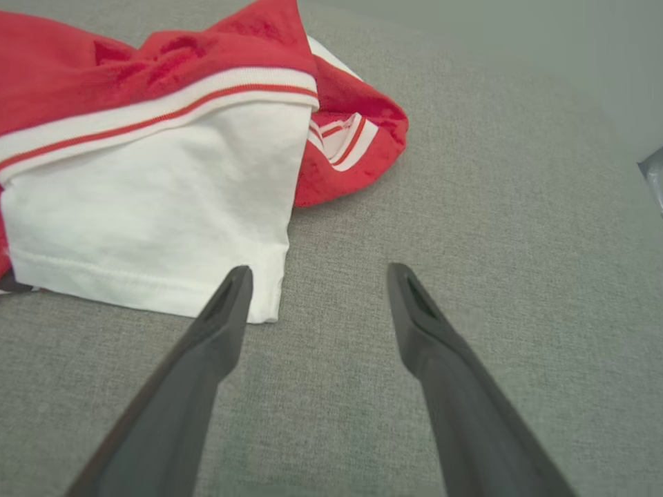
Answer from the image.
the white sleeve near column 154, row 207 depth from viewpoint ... 16 cm
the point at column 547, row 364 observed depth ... 20 cm
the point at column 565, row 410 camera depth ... 19 cm
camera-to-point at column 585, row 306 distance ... 23 cm
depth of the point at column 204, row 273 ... 17 cm
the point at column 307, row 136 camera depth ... 17 cm
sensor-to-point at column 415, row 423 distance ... 17 cm
